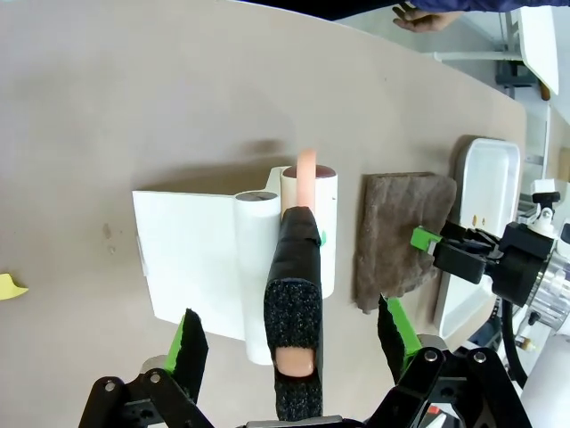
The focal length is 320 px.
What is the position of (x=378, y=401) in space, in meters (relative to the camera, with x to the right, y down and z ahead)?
(0.161, 0.316, 0.523)

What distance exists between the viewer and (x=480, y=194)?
54.4 cm

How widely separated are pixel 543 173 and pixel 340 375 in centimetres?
180.9

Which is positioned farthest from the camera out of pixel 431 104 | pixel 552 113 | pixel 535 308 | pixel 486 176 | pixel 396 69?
pixel 552 113

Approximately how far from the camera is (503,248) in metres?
0.277

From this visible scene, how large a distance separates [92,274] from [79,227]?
0.036 m

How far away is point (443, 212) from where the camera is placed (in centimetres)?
41.6

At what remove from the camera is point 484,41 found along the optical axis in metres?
2.227

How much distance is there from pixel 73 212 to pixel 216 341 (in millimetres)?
170

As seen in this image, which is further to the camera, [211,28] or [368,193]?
[368,193]

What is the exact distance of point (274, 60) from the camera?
241 millimetres

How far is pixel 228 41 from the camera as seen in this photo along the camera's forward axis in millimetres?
214

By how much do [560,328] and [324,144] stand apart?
1.014 feet

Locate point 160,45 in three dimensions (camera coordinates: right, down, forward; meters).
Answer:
(-0.091, -0.130, 0.187)

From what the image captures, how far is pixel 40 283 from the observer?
178 millimetres

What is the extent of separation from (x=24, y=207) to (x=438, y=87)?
1.566ft

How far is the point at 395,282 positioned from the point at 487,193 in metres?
0.345

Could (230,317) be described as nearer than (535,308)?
Yes

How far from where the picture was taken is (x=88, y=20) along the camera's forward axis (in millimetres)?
151

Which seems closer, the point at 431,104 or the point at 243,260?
the point at 243,260

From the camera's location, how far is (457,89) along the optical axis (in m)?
0.414

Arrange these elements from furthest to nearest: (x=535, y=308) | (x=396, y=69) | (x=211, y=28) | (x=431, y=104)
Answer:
(x=431, y=104)
(x=396, y=69)
(x=535, y=308)
(x=211, y=28)

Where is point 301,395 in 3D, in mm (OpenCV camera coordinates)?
(4, 69, 122)
